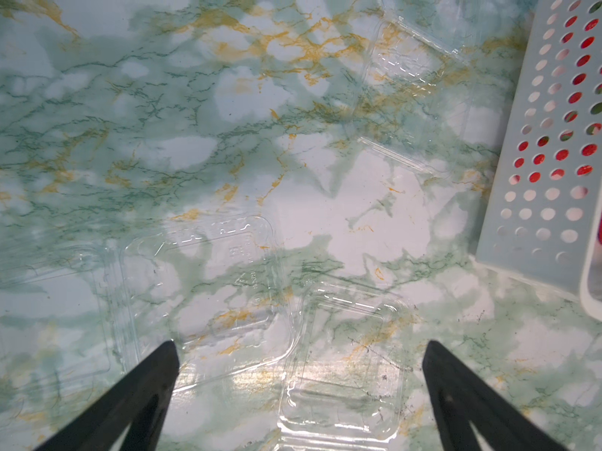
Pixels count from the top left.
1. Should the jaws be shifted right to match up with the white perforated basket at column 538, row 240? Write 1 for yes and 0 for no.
1
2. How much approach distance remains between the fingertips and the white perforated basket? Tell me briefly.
103 mm in the pointing direction.
